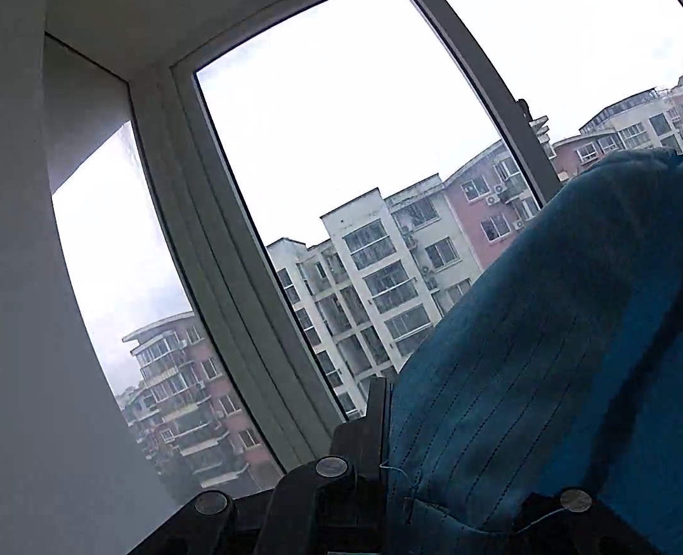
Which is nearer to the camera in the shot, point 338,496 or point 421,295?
point 338,496

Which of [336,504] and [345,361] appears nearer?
[336,504]

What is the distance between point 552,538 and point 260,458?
74.0 cm

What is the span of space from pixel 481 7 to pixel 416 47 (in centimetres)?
20.5

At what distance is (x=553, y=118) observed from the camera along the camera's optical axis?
2.325 ft

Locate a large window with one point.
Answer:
(374, 160)

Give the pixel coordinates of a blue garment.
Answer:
(653, 313)

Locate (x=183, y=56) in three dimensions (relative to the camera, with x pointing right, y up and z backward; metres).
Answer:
(-0.408, 0.540, -0.808)

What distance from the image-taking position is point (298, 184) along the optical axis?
786mm

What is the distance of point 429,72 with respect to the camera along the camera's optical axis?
746mm

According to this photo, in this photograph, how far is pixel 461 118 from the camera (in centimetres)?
74.0

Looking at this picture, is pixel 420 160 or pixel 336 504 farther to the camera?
pixel 420 160

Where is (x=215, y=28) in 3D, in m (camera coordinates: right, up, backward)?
(-0.332, 0.610, -0.797)

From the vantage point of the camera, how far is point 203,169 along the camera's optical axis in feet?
2.556

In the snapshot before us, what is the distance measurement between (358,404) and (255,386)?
21.8 centimetres

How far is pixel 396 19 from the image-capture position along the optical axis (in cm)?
75.1

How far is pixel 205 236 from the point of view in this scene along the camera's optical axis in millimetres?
768

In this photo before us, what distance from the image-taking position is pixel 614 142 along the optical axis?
69.0 cm

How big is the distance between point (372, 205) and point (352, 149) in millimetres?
125
